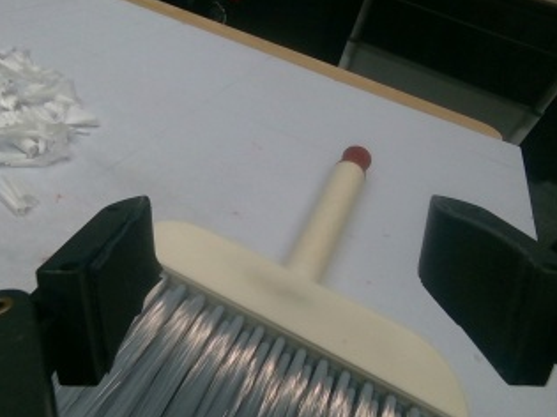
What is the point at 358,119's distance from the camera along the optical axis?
14.83 inches

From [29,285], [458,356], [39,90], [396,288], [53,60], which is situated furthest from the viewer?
[53,60]

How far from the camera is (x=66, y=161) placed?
0.766 ft

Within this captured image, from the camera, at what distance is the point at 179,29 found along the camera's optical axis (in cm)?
44.1

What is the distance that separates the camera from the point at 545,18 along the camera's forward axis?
1.342 m

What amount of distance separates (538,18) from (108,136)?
62.77 inches

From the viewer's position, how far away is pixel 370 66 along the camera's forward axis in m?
1.651

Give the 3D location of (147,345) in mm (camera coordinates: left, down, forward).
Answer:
(53, 55, 152)

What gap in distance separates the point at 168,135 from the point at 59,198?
97mm

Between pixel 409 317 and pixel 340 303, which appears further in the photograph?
pixel 409 317

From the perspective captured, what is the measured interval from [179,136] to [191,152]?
2.0 cm

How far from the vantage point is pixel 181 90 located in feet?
1.101

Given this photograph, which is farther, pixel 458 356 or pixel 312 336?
pixel 458 356

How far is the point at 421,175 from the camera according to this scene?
0.329m

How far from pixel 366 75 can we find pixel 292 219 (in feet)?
5.203

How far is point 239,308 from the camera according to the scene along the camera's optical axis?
174 millimetres

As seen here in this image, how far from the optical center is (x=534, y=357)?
0.072 metres

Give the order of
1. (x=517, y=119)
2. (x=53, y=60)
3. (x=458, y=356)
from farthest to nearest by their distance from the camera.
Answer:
(x=517, y=119)
(x=53, y=60)
(x=458, y=356)

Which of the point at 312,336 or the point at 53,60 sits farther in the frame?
the point at 53,60

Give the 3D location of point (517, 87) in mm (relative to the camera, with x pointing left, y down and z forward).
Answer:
(-906, -462, 1506)

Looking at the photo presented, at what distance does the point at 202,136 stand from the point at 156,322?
0.547ft

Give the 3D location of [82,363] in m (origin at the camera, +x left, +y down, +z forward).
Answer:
(0.034, 0.027, 0.065)
